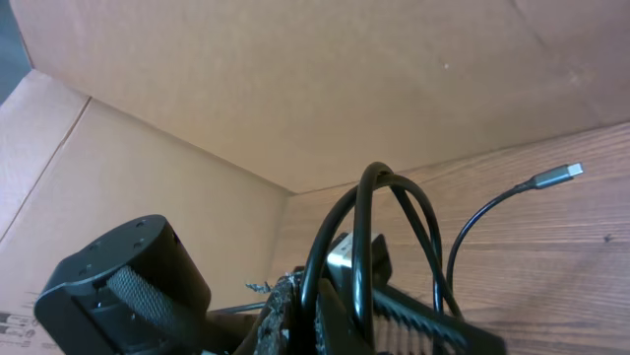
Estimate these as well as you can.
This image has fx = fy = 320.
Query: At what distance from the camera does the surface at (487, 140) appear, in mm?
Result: 537 mm
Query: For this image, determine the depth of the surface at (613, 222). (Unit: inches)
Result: 15.4 in
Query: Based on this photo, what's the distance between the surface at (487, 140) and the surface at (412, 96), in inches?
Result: 6.5 in
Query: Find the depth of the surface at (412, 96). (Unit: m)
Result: 0.485 m
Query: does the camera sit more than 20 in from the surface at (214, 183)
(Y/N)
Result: Y
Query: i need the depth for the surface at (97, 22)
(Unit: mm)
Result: 518 mm
